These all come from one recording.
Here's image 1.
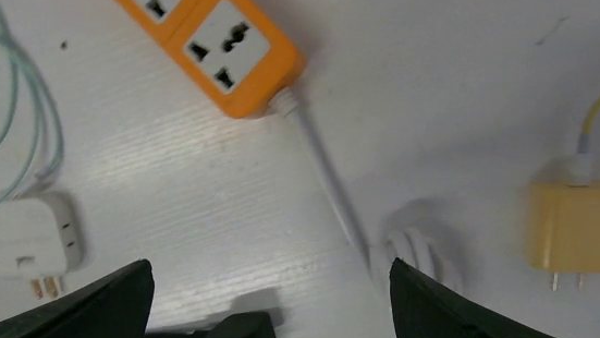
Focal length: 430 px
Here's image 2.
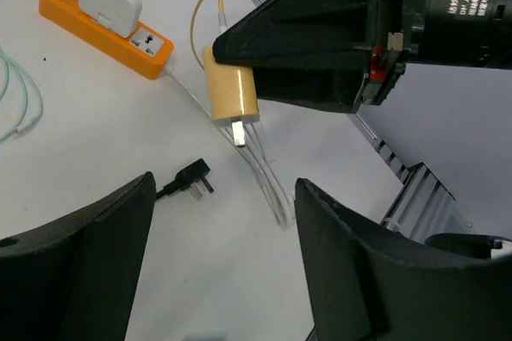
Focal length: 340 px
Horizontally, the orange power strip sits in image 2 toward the left.
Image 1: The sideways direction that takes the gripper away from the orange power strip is right.
